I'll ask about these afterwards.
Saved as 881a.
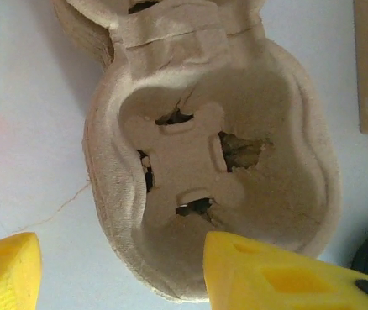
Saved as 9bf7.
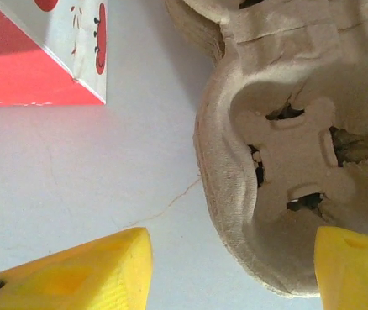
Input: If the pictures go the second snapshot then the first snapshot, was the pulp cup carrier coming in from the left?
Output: no
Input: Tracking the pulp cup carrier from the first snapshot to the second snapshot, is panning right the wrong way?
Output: no
